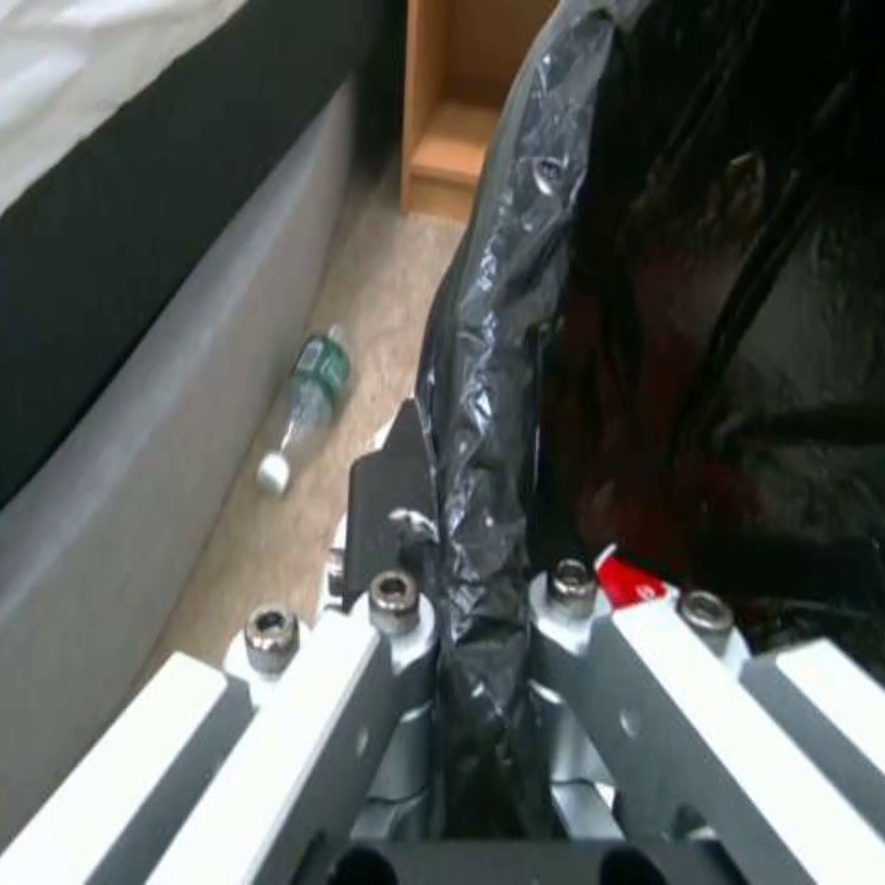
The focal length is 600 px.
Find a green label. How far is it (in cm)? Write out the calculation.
Location: (323, 364)
Endpoints: (298, 356), (346, 380)
Size in the image = √((346 - 298)² + (380 - 356)²) = 54 px
Real size ≈ 5.4 cm
Depth = focal length × real size / size in the image = 600 × 5.4 / 54 = 60.0 cm
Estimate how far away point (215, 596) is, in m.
0.540
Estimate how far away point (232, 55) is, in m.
0.472
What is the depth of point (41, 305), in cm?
34.7
